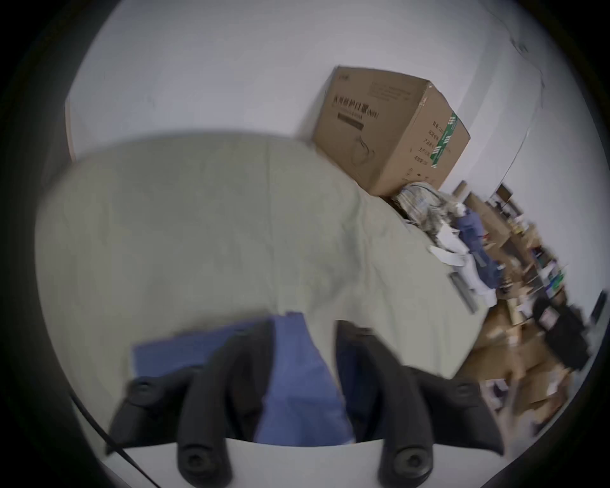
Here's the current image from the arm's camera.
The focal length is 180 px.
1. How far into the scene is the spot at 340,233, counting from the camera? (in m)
0.413 m.
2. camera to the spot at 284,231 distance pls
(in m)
0.365 m.
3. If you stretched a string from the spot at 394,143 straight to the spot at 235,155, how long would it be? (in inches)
22.0 in.
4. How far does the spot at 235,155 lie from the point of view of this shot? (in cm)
55.6 cm.
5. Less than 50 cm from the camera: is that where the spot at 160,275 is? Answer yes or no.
Yes.
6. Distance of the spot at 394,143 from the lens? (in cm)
51.5 cm.
